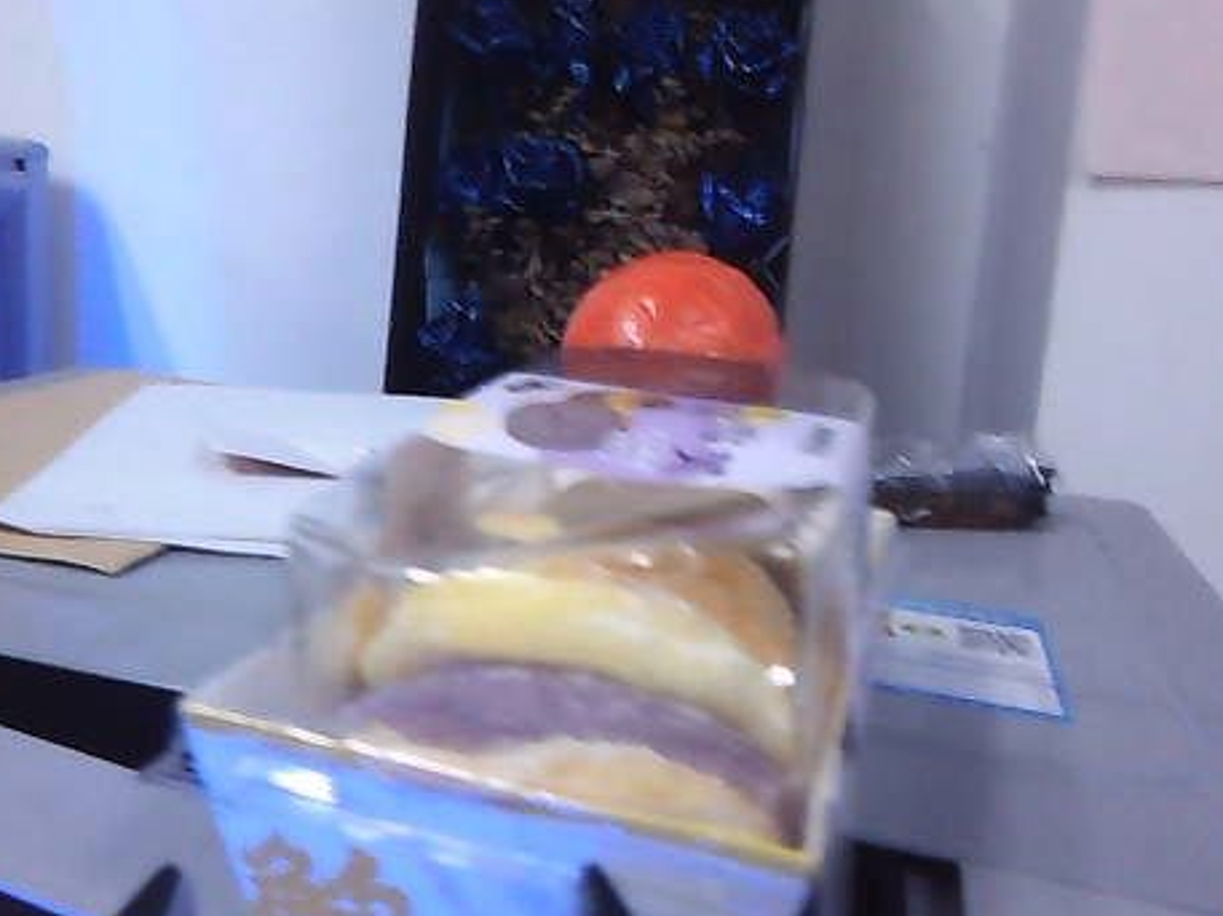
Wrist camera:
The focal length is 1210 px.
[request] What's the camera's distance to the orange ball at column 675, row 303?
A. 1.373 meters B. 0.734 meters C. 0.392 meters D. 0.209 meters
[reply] C
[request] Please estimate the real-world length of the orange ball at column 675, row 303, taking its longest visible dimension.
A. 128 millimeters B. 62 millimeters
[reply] B
